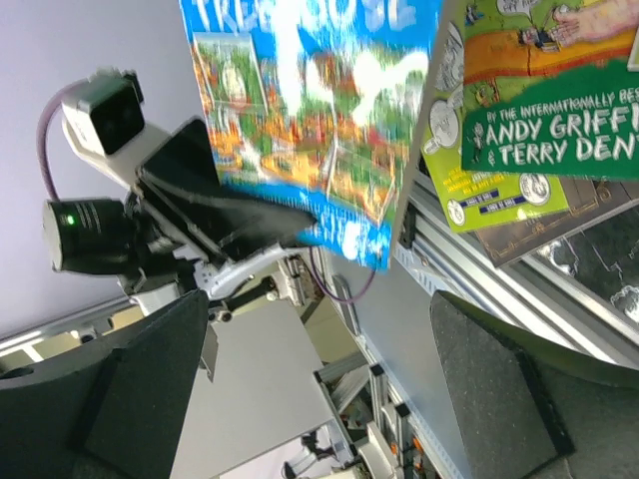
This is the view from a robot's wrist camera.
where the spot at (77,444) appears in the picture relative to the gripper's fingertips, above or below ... below
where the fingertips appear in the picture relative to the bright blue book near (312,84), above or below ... below
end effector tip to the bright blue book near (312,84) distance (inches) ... 4.3
